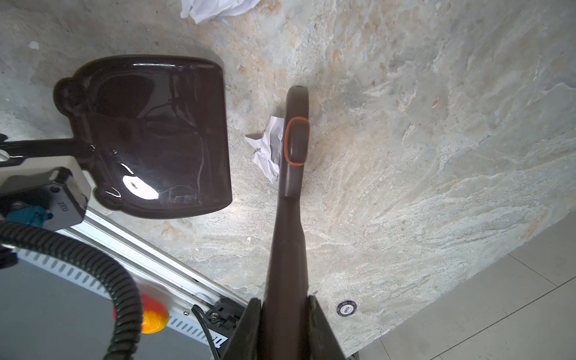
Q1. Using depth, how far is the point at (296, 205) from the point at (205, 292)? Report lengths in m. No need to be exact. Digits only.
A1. 0.29

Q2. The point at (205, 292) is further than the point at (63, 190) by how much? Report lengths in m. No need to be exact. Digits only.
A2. 0.22

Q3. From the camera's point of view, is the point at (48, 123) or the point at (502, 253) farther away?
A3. point at (502, 253)

